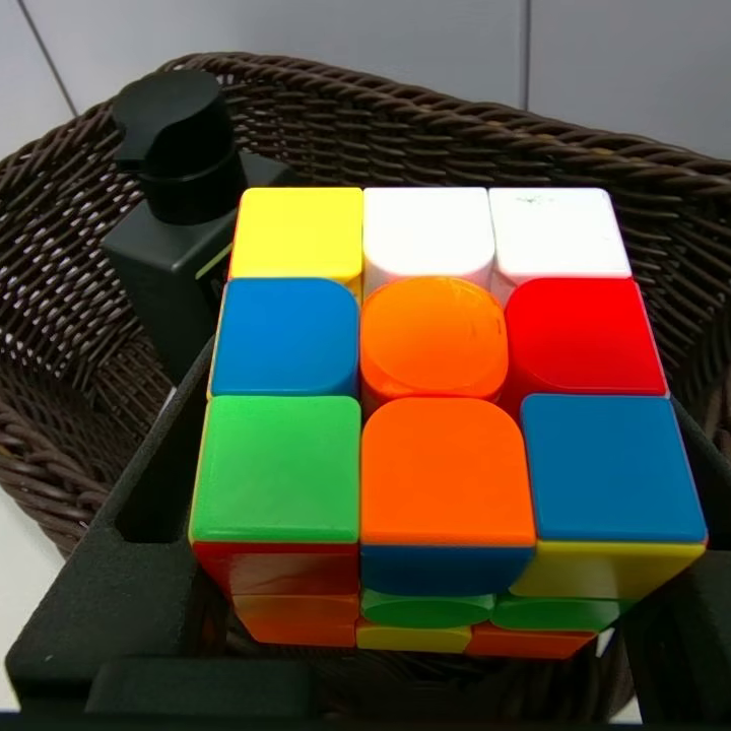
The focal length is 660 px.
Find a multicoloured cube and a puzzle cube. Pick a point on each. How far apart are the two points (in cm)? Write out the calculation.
Multicoloured cube: at (445, 509), depth ≈ 7.1 cm
Puzzle cube: at (432, 318), depth ≈ 8.5 cm
Offset in the image plane ≈ 2.2 cm
Depth offset = 8.5 - 7.1 = 1.4 cm
Straight-line distance = sqrt(offset in the image plane^2 + depth offset^2) = sqrt(2.2^2 + 1.4^2) = 2.6 cm
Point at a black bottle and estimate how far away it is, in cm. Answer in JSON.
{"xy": [165, 247], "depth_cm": 19.9}
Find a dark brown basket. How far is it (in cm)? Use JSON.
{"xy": [7, 333], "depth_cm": 28.4}
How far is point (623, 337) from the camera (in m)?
0.08
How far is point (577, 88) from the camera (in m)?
0.22
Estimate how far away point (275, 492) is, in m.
0.07
